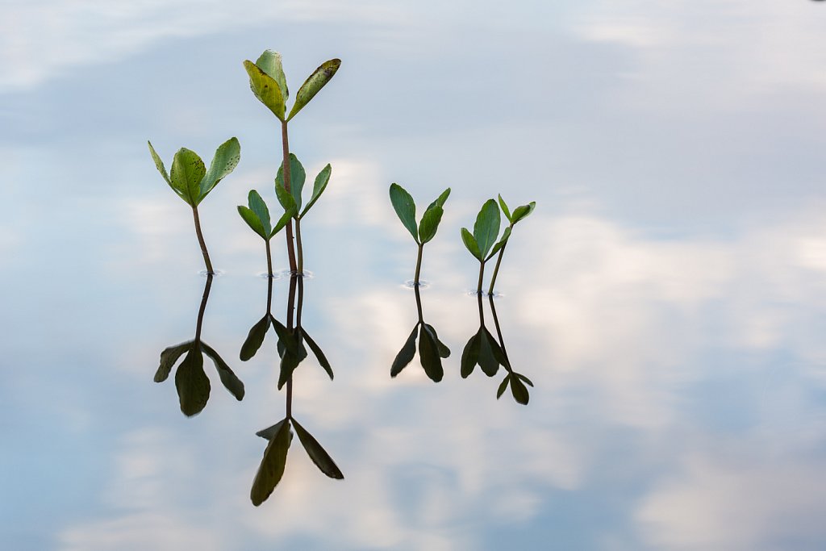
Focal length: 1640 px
[request] how far between the small plant sprout at (277, 104) and the thin plant stem at (287, 186)
[reply] 2.4 inches
[request] Which lies at a shorter distance from the camera: pixel (354, 138) or pixel (505, 325)?
[reply] pixel (505, 325)
[request] How far is the small plant sprout at (277, 104) from where the picture was taken?
[reply] 42.6 inches
[request] From the camera's point of view, which is nearer: the thin plant stem at (287, 186) or pixel (30, 175)?
[reply] the thin plant stem at (287, 186)
